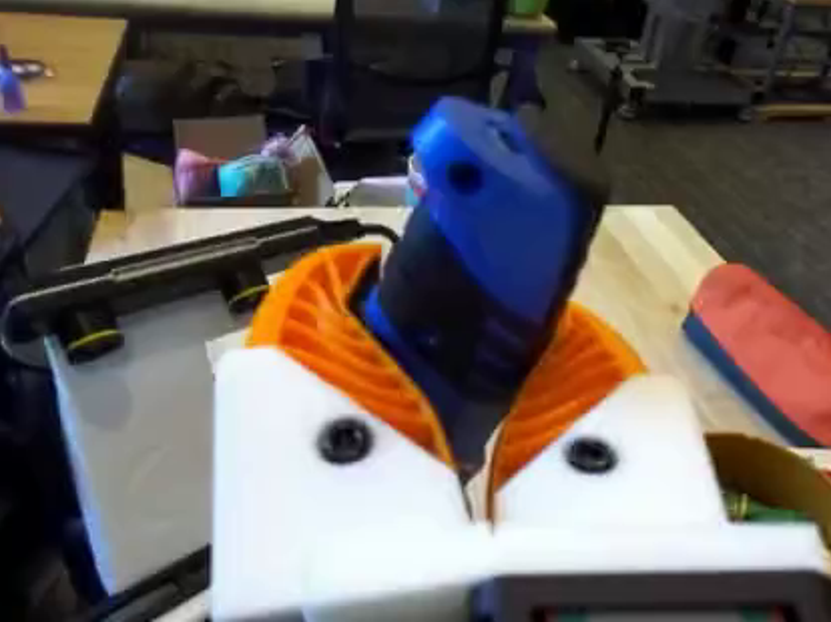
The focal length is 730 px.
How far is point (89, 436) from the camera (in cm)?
27.1
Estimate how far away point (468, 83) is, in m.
2.06
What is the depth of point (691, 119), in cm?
420.1
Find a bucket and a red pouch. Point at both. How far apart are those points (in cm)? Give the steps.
Bucket: at (797, 500), depth ≈ 53.3 cm
Red pouch: at (783, 360), depth ≈ 70.3 cm
Offset across the image ≈ 9.9 cm
Depth offset = 70.3 - 53.3 = 17.0 cm
Straight-line distance = sqrt(offset across the image^2 + depth offset^2) = sqrt(9.9^2 + 17.0^2) = 19.7 cm
